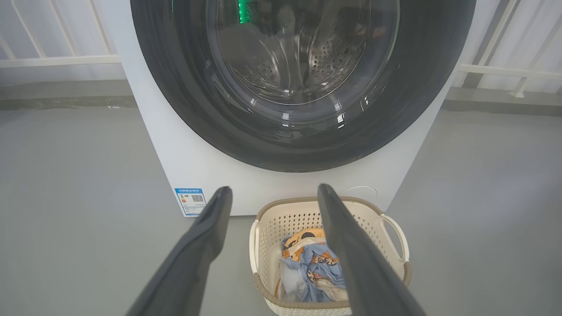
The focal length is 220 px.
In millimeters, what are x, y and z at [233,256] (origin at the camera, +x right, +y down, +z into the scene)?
(-109, 242, 511)

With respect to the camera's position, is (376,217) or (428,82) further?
(376,217)

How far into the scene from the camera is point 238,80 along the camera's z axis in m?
0.391

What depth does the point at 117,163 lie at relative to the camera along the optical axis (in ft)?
2.440

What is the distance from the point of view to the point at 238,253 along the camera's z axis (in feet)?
1.703

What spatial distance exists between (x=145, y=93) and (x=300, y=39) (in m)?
0.280

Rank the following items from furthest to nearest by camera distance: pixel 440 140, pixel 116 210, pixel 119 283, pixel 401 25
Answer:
1. pixel 440 140
2. pixel 116 210
3. pixel 119 283
4. pixel 401 25

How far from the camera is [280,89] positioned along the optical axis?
0.420 meters

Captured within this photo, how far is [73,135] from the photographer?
2.781 ft

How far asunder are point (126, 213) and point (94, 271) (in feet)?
0.523

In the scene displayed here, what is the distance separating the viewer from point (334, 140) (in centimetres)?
39.9

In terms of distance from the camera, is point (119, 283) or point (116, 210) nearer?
point (119, 283)

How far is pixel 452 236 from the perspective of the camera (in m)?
0.570

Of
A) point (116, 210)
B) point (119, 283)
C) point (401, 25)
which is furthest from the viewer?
point (116, 210)

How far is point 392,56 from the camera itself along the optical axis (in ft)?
1.098

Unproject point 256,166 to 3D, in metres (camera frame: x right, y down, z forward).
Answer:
(-0.052, 0.029, 0.477)

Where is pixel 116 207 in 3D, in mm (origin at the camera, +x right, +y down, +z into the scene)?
(-462, 152, 603)

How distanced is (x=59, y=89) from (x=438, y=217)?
5.316ft

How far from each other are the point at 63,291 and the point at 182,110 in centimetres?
47.3

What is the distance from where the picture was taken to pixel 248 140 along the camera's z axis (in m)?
0.400

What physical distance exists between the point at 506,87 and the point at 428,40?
1.677m

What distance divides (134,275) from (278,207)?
34.8 cm

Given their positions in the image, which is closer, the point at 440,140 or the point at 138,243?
the point at 138,243
